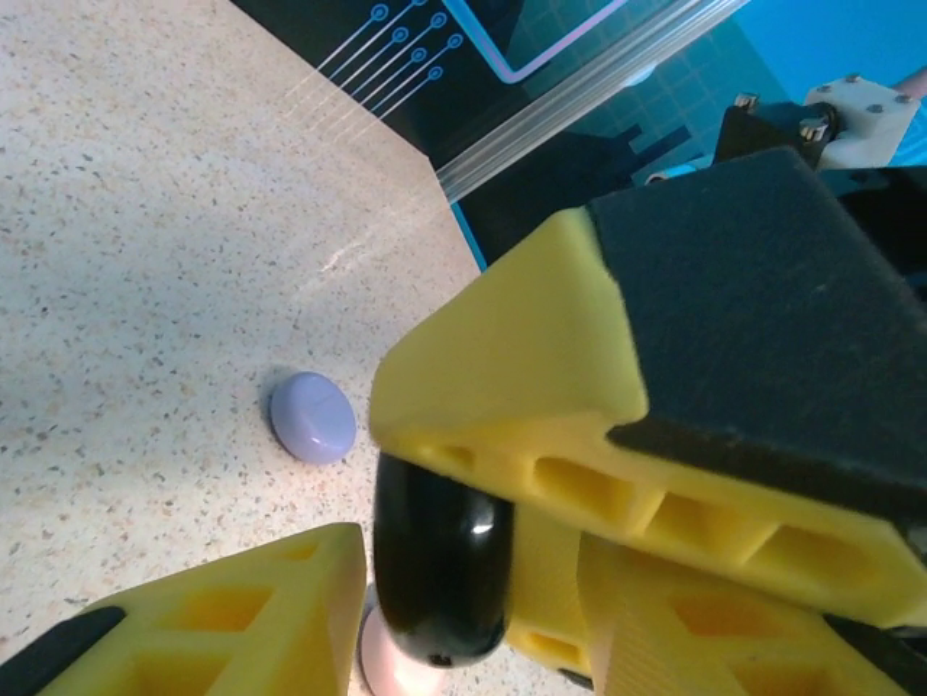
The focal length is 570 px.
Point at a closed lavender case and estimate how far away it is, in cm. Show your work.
Pixel: (310, 416)
Endpoints: (290, 376), (334, 463)
Apparent span = √((334 - 290)² + (463 - 376)²) = 97 px
Actual span ≈ 4.8 cm
Depth = focal length × actual span / apparent span = 570 × 4.8 / 97 = 28.2 cm
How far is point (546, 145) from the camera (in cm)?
77.1
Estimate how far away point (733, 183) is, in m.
0.075
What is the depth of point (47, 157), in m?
0.240
